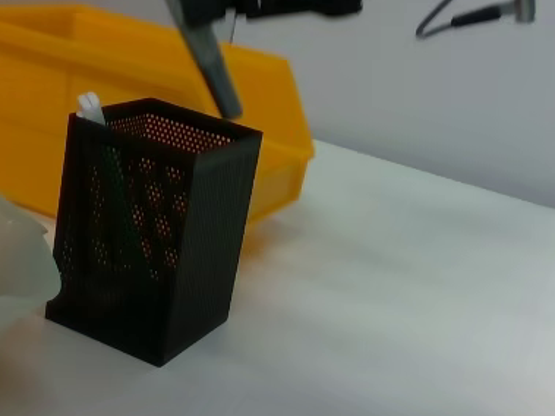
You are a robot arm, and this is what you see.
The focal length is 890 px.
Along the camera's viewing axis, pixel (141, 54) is 660 millimetres out.
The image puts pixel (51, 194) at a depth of 579 millimetres.
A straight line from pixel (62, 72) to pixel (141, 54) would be 125 millimetres long.
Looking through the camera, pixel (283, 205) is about 619 millimetres away.
